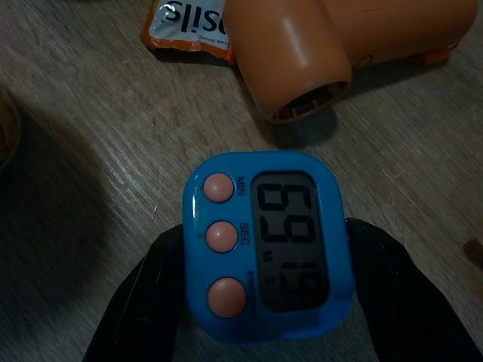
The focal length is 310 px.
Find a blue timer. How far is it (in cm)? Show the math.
Location: (269, 268)
Edges: (260, 152), (273, 340)
Apparent size = sqrt((273 - 260)^2 + (340 - 152)^2) = 188 px
Actual size ≈ 5.6 cm
Depth = focal length * actual size / apparent size = 310 * 5.6 / 188 = 9.2 cm
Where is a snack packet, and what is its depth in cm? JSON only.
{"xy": [189, 26], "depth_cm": 14.2}
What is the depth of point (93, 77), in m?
0.136
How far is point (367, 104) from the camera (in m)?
0.157
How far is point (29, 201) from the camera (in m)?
0.118
